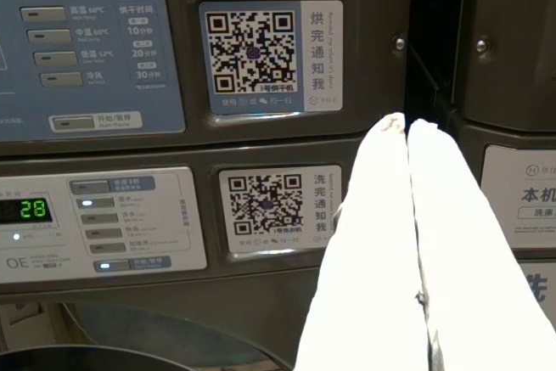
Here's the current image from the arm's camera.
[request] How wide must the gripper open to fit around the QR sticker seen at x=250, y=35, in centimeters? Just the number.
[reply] 6.3
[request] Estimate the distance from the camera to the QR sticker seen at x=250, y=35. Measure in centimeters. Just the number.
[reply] 39.9
